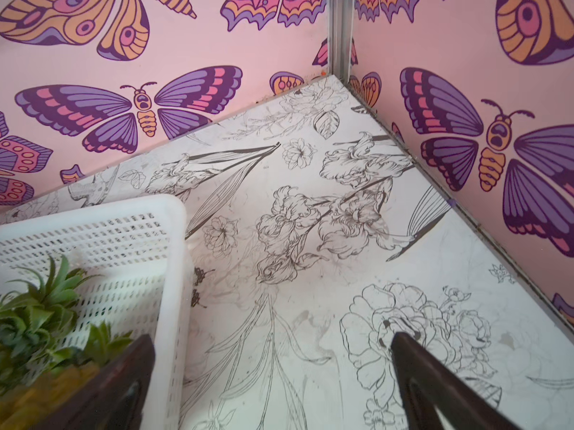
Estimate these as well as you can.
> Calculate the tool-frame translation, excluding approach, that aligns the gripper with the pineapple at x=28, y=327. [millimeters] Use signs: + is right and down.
(-276, 144)
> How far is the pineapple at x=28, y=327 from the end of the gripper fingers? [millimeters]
335
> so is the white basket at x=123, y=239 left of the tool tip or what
Yep
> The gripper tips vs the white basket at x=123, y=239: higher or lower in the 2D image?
Lower
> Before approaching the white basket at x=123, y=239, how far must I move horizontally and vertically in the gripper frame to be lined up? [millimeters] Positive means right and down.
(-190, 79)
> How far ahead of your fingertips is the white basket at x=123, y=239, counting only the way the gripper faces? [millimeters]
195
